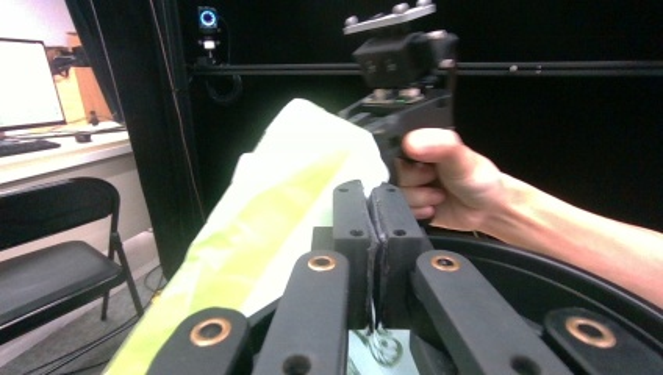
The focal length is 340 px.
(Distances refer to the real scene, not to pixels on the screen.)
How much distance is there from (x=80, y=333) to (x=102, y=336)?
0.340 ft

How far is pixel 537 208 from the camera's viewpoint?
268mm

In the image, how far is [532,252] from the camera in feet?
0.800

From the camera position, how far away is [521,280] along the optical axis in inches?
9.77

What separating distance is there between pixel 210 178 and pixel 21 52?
86.4cm

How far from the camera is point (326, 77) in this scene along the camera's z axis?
1217mm

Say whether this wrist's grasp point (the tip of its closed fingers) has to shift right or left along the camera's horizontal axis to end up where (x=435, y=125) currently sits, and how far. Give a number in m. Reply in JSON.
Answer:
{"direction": "right", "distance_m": 0.058}

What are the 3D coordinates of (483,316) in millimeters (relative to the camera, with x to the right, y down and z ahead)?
(26, 22, 56)

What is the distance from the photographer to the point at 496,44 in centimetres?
100.7

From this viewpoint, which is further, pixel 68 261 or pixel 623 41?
pixel 68 261

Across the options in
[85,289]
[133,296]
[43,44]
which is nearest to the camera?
[85,289]

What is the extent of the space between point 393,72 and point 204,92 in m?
1.362

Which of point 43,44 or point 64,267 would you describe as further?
point 43,44

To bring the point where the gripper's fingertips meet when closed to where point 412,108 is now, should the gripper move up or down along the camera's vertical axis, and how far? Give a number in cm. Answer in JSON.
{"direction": "up", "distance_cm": 5.5}

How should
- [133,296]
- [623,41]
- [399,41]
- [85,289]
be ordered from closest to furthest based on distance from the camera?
1. [399,41]
2. [623,41]
3. [85,289]
4. [133,296]

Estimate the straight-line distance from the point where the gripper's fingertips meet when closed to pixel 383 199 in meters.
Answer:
0.013

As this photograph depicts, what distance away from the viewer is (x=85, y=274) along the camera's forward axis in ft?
3.508

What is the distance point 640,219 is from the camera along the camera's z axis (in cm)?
104.1

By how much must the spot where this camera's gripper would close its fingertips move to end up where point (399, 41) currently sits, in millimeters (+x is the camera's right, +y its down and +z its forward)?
(31, -95, 93)

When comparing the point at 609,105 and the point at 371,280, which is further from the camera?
the point at 609,105

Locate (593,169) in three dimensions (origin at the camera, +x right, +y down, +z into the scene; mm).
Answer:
(808, -53, 1032)

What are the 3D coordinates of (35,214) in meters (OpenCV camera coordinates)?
(-0.770, 0.074, 0.874)

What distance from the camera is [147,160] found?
1.294 metres

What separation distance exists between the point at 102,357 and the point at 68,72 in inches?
122.48

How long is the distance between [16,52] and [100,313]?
1.113 m

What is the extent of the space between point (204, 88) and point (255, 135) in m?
0.292

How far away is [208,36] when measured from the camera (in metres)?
1.308
